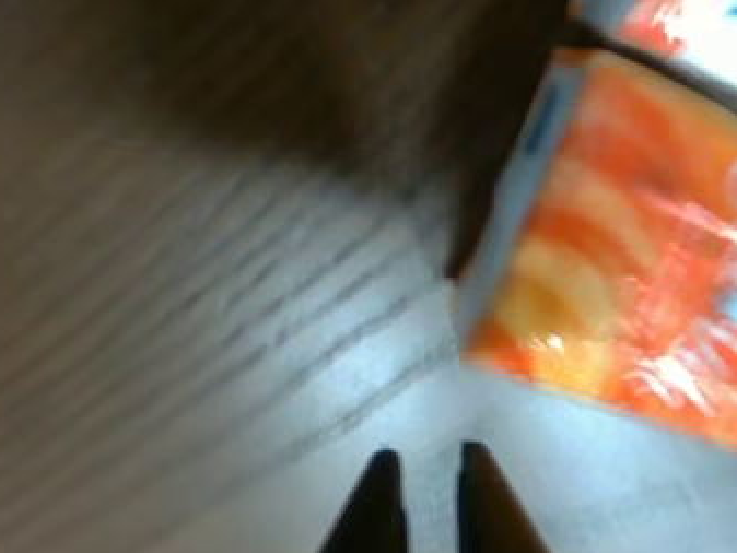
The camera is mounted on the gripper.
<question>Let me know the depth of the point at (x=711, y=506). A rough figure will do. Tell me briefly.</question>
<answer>From the lens, the point at (x=711, y=506) is about 157 millimeters away.</answer>
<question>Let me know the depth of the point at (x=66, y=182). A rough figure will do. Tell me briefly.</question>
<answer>From the lens, the point at (x=66, y=182) is about 129 millimeters away.</answer>
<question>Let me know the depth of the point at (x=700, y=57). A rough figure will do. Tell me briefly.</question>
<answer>From the lens, the point at (x=700, y=57) is about 100 millimeters away.</answer>
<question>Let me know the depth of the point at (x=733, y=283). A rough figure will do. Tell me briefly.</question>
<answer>From the lens, the point at (x=733, y=283) is about 107 millimeters away.</answer>
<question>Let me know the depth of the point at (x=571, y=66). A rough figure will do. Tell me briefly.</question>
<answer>From the lens, the point at (x=571, y=66) is about 109 millimeters away.</answer>
